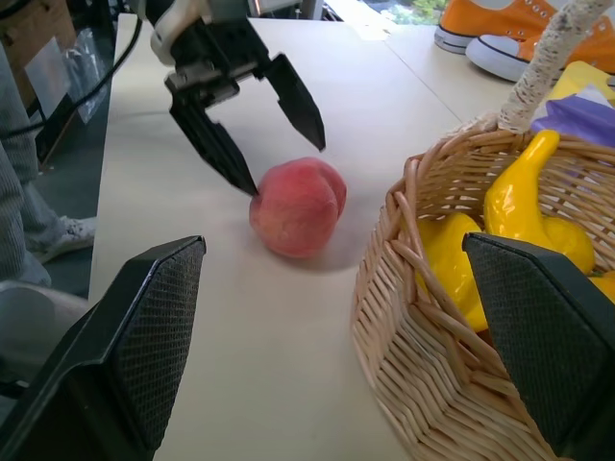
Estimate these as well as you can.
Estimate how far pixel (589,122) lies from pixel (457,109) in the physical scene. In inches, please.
about 5.6 in
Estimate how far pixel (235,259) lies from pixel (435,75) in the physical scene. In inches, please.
about 17.7 in
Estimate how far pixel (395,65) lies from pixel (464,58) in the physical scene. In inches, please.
about 5.9 in
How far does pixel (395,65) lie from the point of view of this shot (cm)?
about 56.0 cm
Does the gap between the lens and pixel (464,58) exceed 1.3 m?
no
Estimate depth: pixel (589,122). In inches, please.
about 15.2 in
